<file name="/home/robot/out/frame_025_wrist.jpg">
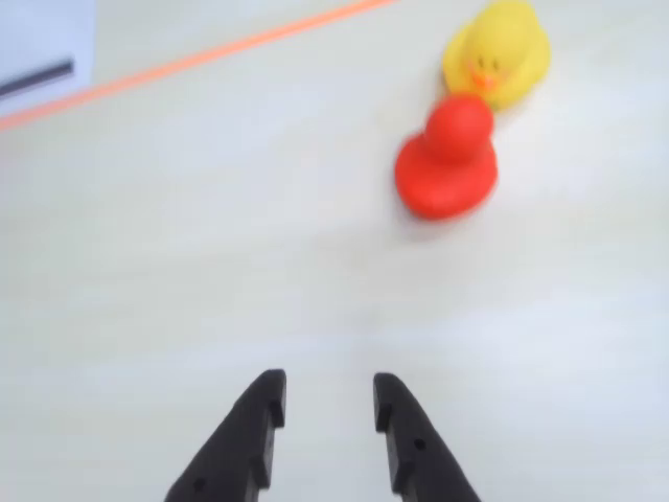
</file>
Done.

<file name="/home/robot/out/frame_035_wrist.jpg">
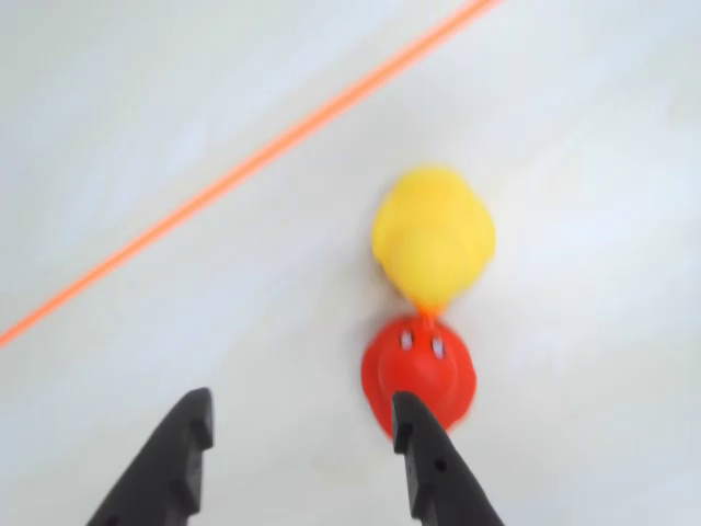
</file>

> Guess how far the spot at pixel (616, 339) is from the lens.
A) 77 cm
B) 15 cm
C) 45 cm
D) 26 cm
B
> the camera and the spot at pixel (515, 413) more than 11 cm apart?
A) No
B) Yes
B
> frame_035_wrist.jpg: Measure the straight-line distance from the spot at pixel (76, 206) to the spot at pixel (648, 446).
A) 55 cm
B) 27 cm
B
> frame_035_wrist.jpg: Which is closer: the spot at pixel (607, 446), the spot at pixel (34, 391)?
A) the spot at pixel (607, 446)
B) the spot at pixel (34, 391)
A
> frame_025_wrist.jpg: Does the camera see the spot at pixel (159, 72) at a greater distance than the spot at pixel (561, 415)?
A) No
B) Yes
B
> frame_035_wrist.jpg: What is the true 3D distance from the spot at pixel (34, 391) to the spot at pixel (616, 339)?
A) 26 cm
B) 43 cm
A
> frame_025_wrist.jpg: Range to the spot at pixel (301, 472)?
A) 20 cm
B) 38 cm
A
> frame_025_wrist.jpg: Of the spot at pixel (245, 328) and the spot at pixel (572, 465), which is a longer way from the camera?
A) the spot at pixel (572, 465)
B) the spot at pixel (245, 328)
B
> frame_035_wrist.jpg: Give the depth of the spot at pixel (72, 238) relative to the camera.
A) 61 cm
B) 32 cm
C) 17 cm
C
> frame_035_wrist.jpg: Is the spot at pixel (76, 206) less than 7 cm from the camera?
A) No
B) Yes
A
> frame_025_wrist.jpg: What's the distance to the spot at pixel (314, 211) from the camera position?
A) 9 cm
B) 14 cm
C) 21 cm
C
